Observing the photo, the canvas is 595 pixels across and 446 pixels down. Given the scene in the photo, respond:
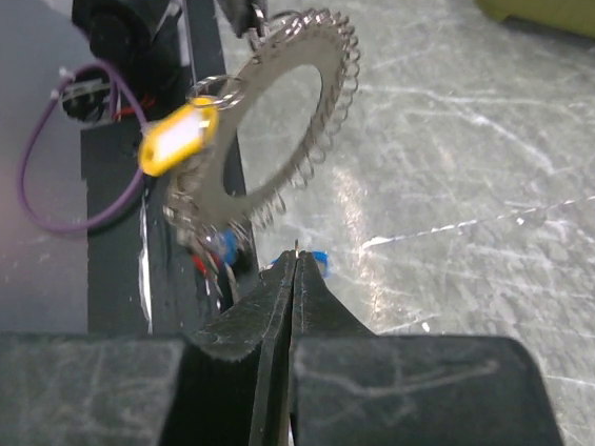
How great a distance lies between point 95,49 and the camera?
1.257 feet

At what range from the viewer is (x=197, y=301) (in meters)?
0.377

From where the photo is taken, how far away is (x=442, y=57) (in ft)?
1.564

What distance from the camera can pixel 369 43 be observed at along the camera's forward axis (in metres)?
0.491

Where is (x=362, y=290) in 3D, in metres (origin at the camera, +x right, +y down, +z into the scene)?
(0.059, 0.061, 0.374)

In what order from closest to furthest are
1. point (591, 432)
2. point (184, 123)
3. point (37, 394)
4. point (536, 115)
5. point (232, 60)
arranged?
point (37, 394) < point (184, 123) < point (591, 432) < point (536, 115) < point (232, 60)

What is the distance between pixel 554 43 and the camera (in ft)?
1.565

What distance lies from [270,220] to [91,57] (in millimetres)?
312

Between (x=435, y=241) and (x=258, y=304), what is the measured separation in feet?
1.062

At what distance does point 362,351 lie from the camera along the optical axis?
33 millimetres

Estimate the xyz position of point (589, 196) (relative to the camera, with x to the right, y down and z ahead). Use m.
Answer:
(0.290, -0.027, 0.398)

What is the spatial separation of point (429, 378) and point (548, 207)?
1.425 feet

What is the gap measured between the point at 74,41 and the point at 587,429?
2.178 ft

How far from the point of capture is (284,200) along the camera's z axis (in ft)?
1.359

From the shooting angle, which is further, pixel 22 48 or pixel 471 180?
pixel 22 48

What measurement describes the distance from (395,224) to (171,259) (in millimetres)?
215

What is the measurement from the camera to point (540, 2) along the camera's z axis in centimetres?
44.3

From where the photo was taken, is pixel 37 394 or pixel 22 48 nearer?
pixel 37 394

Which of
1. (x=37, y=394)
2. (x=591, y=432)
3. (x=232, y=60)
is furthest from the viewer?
(x=232, y=60)

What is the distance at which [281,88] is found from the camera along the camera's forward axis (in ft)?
1.541

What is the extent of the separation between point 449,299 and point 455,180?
0.123m

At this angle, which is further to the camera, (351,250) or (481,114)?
(481,114)

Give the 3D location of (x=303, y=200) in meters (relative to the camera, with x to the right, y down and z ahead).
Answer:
(0.007, -0.023, 0.413)
